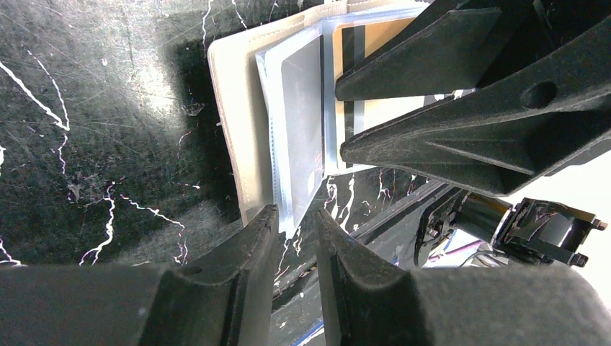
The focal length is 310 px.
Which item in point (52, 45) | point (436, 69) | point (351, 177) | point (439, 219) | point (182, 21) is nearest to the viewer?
point (52, 45)

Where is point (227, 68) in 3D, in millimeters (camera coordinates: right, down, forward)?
(-26, -38, 111)

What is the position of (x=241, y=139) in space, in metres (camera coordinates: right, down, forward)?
(-0.023, -0.014, 0.124)

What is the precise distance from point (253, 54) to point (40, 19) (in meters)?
0.07

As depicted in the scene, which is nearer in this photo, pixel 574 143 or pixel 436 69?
pixel 574 143

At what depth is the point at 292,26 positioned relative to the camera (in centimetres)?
14.2

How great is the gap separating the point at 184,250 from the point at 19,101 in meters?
0.09

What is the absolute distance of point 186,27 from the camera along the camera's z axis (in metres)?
0.12

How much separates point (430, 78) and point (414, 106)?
3.5 cm

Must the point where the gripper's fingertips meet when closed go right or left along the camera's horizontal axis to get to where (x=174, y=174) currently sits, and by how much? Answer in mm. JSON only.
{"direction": "left", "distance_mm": 55}

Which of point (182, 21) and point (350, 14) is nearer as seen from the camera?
point (182, 21)

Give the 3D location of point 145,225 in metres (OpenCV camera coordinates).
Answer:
(-0.071, 0.022, 0.141)

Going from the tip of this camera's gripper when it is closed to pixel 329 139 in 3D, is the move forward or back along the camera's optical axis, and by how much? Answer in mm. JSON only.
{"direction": "forward", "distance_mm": 38}

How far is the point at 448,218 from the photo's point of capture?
423mm

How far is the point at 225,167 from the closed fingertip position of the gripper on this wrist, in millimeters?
43

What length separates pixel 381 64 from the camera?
5.89 inches

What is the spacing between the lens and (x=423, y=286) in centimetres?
3.3

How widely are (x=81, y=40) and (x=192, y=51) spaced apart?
38 millimetres

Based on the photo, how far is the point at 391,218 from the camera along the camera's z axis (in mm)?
326

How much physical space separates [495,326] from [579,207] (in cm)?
74.6

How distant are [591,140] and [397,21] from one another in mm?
101

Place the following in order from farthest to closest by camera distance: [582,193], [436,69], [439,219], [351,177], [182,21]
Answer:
[582,193] → [439,219] → [351,177] → [436,69] → [182,21]

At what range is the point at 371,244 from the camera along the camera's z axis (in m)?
0.32

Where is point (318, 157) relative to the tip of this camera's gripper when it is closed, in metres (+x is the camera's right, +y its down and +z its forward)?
(0.013, -0.028, 0.033)

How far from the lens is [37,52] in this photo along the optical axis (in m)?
0.10

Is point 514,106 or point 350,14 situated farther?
point 350,14

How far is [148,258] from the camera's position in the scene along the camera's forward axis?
0.489ft
